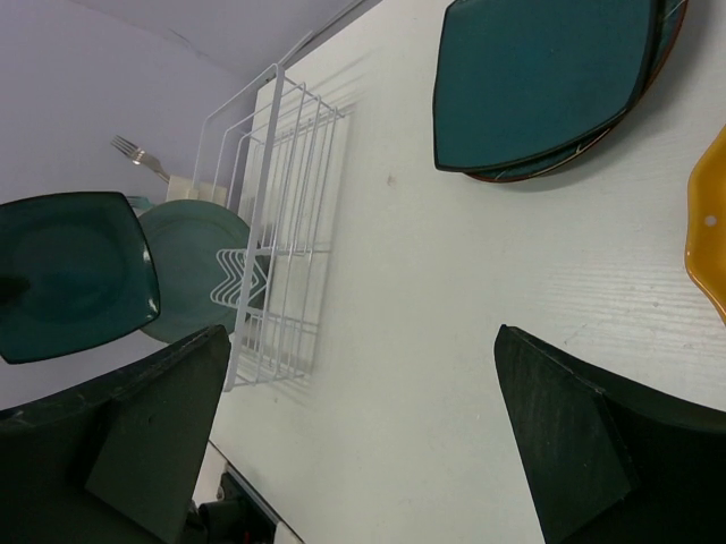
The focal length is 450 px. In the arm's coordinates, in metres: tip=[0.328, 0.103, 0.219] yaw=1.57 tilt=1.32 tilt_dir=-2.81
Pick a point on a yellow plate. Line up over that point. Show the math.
Yellow plate: at (707, 186)
Where the gripper would land: (637, 366)
Error right in the image ≈ 0.061 m
Error up in the image ≈ 0.091 m
Image right, in the arm's axes = (cos(yaw), sin(yaw)) = (cos(1.57), sin(1.57)) = (0.001, 1.000)
Image up, in the arm's axes = (-sin(yaw), cos(yaw)) = (-1.000, 0.001)
Move = error right · image right + error up · image up = 0.061 · (0.001, 1.000) + 0.091 · (-1.000, 0.001) = (-0.091, 0.061) m
Goal = tip + move = (0.328, 0.103) + (-0.091, 0.061) = (0.237, 0.164) m
Length of the move = √((-0.091)² + 0.061²) = 0.110 m
Lined up before the move (within 0.02 m)? 0.110 ≥ 0.02, so no
